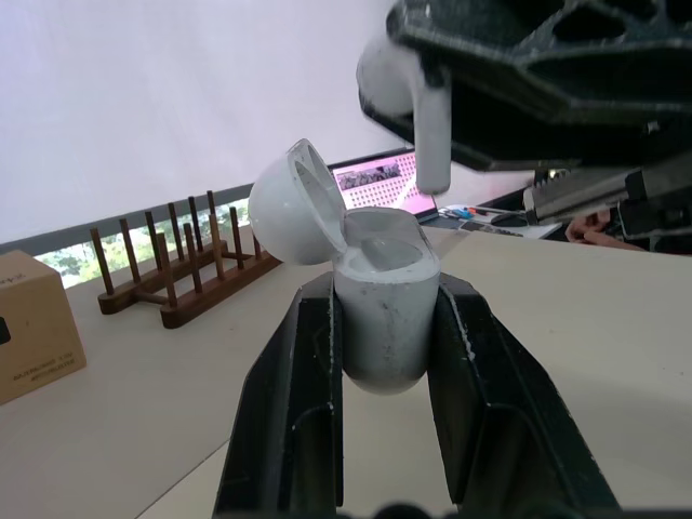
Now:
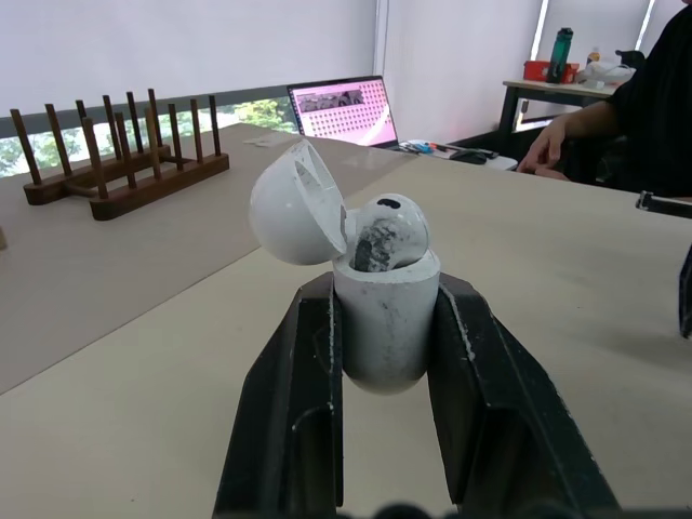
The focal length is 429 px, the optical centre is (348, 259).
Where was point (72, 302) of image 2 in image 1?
[155, 427]
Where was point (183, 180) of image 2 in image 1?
[244, 278]
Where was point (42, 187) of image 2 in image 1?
[115, 297]
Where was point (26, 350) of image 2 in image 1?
[117, 489]
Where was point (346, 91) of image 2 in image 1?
[383, 166]
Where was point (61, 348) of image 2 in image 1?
[150, 485]
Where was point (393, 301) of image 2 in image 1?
moved
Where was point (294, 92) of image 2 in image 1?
[335, 172]
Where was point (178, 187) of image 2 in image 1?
[240, 285]
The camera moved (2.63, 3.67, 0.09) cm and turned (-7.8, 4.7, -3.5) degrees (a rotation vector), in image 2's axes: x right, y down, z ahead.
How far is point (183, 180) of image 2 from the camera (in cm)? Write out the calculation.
Match in image 1: (244, 278)
Lens distortion: small
Without the rotation = (244, 278) rotated by (7.8, -4.7, 3.5) degrees = (206, 212)
Disparity in y = 212 − 180 = 32 px
Pixels from centre = 212 − 259 = -47 px
Depth = (focal length × move down − pixels from centre × move ahead) ÷ disparity = (429 × 3.67 − (-47) × 0.09) ÷ 32 = (1574.43 − (-4.23)) ÷ 32 = 1578.66 ÷ 32 = 49.3 cm
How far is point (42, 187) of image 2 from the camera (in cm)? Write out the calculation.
Match in image 1: (115, 297)
Lens distortion: small
Without the rotation = (115, 297) rotated by (7.8, -4.7, 3.5) degrees = (67, 223)
Disparity in y = 223 − 187 = 36 px
Pixels from centre = 223 − 259 = -36 px
Depth = (focal length × move down − pixels from centre × move ahead) ÷ disparity = (429 × 3.67 − (-36) × 0.09) ÷ 36 = (1574.43 − (-3.24)) ÷ 36 = 1577.67 ÷ 36 = 43.8 cm
